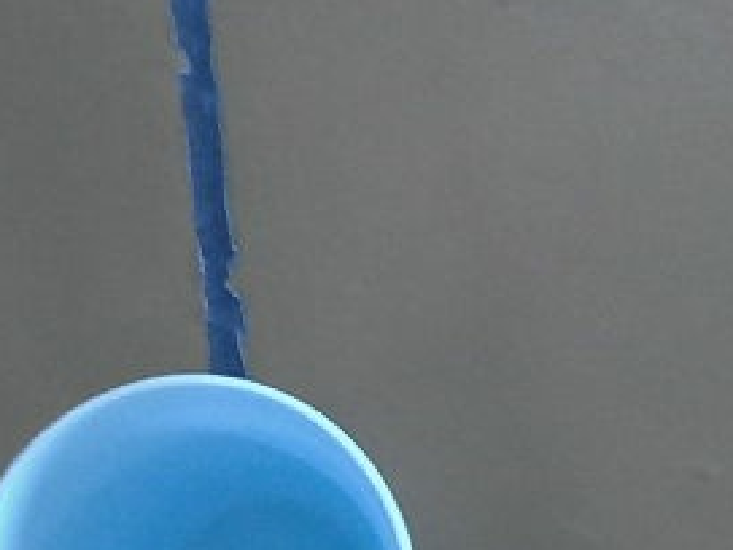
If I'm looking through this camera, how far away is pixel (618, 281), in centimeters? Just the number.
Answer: 29.5
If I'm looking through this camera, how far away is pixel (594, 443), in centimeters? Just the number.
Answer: 28.6
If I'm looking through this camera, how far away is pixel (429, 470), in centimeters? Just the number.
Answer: 28.9
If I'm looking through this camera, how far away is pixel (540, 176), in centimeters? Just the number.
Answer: 30.3
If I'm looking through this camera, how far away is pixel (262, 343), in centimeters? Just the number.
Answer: 30.0
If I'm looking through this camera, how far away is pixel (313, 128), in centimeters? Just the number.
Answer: 31.2
